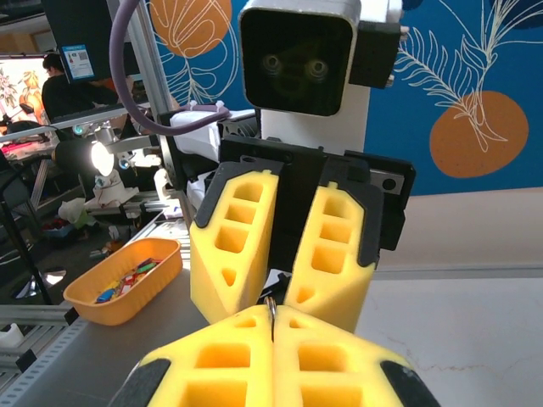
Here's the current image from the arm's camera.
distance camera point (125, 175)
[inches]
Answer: 51.8
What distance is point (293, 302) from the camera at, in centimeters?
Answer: 9.7
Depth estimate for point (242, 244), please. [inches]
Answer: 4.7
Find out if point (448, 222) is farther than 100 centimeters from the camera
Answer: no
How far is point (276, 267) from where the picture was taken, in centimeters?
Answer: 17.8
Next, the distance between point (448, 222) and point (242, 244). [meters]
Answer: 0.681
